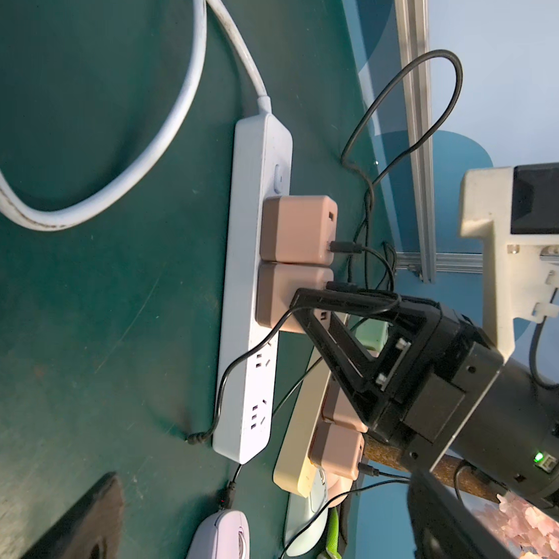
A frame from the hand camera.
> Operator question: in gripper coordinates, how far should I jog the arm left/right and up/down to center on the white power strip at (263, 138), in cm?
It's 0.1cm to the left and 6.8cm up.
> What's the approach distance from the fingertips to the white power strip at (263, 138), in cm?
The white power strip at (263, 138) is 16.6cm ahead.
